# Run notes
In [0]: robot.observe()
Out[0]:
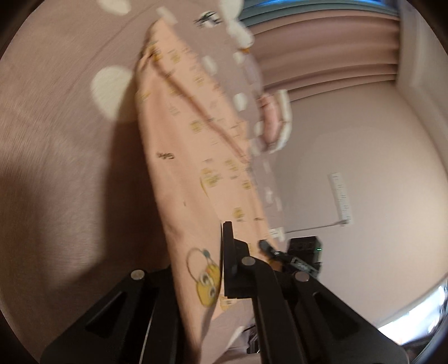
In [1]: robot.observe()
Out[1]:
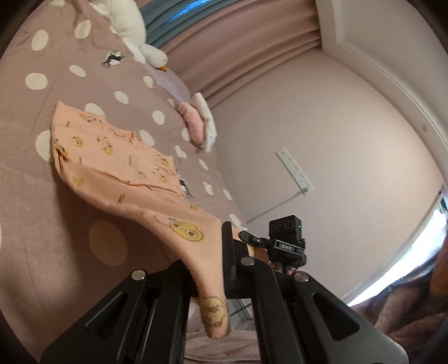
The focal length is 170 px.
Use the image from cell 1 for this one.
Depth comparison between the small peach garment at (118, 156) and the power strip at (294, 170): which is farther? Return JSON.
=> {"value": "power strip"}
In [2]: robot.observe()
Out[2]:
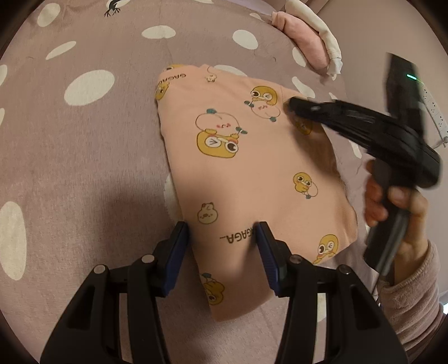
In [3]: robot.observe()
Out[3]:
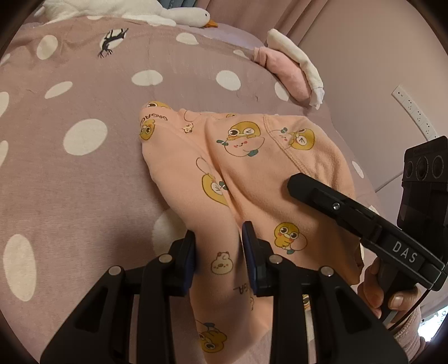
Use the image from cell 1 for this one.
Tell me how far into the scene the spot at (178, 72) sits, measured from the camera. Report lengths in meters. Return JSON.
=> {"value_m": 1.270}
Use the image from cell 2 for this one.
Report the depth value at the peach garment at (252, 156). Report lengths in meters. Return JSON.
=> {"value_m": 0.140}
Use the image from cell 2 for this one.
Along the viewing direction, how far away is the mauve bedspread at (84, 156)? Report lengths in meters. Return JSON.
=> {"value_m": 0.105}
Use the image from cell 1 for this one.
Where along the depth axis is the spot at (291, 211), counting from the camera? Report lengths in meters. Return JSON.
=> {"value_m": 1.215}
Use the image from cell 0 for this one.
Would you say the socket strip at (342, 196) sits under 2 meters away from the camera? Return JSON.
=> {"value": true}
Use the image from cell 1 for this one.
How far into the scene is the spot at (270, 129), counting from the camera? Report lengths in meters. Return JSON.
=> {"value_m": 1.442}
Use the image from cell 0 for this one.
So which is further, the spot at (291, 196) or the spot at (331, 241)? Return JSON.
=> {"value": "spot at (291, 196)"}
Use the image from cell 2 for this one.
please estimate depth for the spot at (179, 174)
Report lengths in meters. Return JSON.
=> {"value_m": 0.120}
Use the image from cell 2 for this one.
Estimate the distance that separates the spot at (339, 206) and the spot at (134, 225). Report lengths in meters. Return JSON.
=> {"value_m": 0.196}
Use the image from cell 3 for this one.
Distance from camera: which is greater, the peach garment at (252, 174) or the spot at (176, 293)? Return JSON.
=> {"value": "peach garment at (252, 174)"}
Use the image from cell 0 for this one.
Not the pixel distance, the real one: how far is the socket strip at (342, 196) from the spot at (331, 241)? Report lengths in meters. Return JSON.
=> {"value_m": 0.353}
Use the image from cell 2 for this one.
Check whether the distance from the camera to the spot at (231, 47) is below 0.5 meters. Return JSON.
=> {"value": true}
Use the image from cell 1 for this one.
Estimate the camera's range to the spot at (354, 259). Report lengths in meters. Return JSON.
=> {"value_m": 0.929}
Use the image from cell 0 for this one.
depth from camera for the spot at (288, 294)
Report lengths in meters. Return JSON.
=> {"value_m": 0.067}
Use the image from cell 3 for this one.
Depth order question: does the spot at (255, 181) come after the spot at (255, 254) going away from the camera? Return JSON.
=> {"value": true}
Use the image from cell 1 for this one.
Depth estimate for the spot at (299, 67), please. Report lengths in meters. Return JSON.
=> {"value_m": 1.478}
